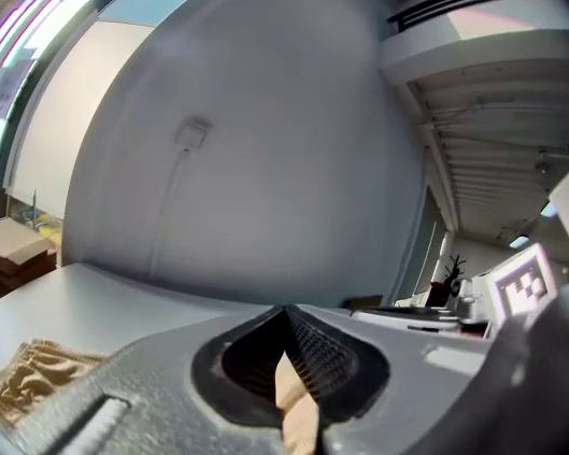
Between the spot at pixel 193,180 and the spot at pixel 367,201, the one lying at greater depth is the spot at pixel 367,201.
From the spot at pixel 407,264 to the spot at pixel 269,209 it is 160.8 cm.
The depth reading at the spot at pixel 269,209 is 63.8 cm.
